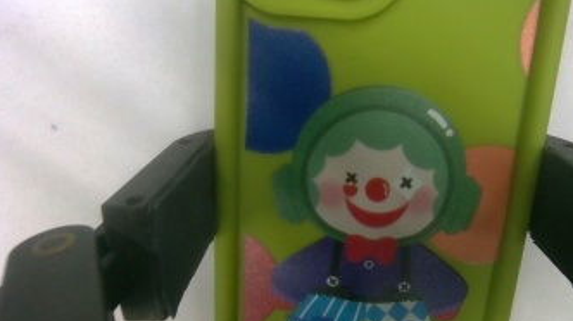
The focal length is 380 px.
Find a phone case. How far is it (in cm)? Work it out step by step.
Location: (389, 49)
Edges: (216, 121), (545, 123)
Size in the image = √((545 - 216)² + (123 - 121)²) = 329 px
Physical size ≈ 6.7 cm
Distance = focal length · physical size / size in the image = 380 · 6.7 / 329 = 7.7 cm
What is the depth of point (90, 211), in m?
0.105
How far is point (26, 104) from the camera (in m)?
0.098
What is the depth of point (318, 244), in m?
0.082
